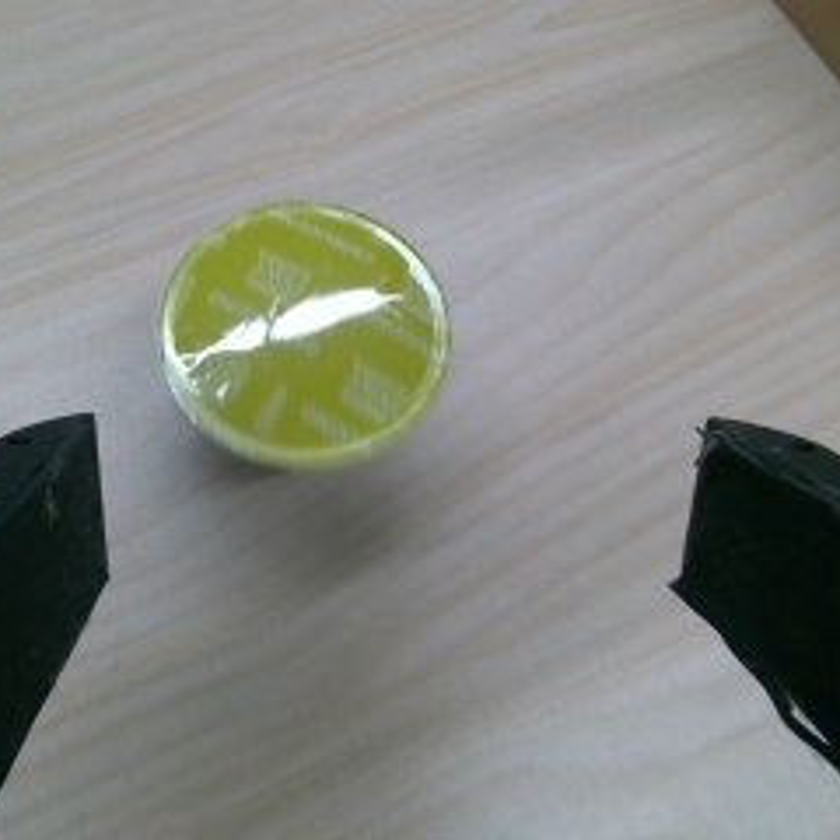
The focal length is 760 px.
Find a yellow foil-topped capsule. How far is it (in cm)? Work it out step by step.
Position in the image: (306, 309)
Edges: (162, 336), (446, 336)
Size in the image = 446 - 162 = 284 px
Actual size ≈ 4.9 cm
Depth = focal length * actual size / size in the image = 760 * 4.9 / 284 = 13.1 cm
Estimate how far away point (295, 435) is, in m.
0.127
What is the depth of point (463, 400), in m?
0.172
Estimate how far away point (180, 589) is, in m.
0.153
